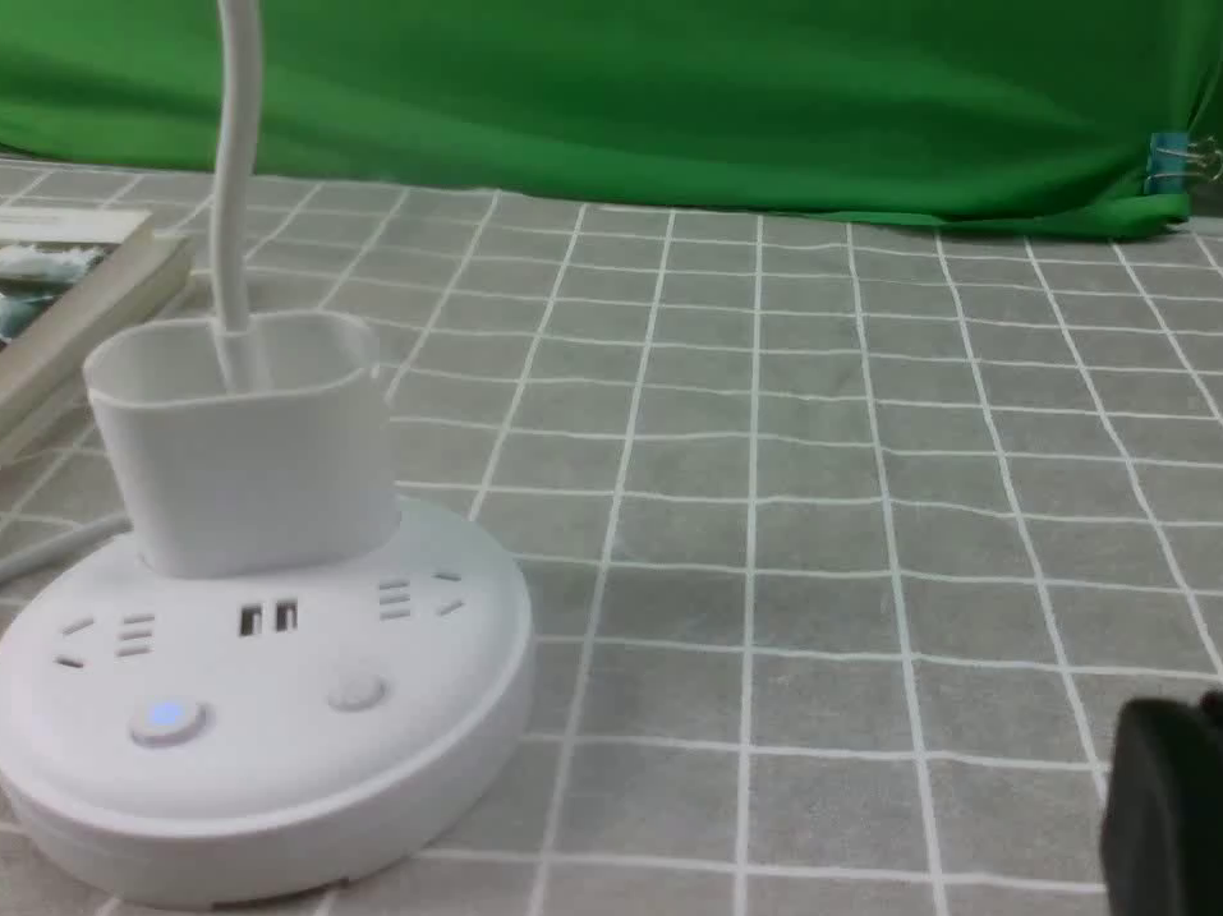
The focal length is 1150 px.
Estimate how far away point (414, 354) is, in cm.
47.9
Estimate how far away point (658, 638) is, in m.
0.350
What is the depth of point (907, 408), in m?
0.472
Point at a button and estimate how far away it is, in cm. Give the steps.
Position in the image: (170, 719)
Edges: (130, 722), (205, 722)
Span in pixels = 205 - 130 = 75 px
Physical span ~ 1.7 cm
Depth = focal length * physical span / span in pixels = 1150 * 1.7 / 75 = 26.1 cm
